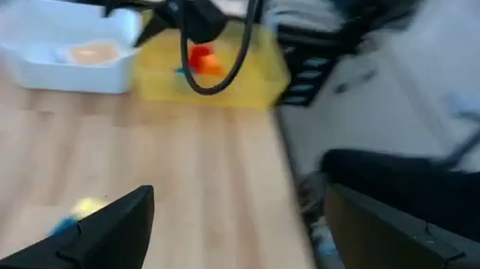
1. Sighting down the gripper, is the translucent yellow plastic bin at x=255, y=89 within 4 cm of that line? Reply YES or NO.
NO.
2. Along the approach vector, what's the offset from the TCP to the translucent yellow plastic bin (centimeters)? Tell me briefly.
I'd say 41.9 cm.
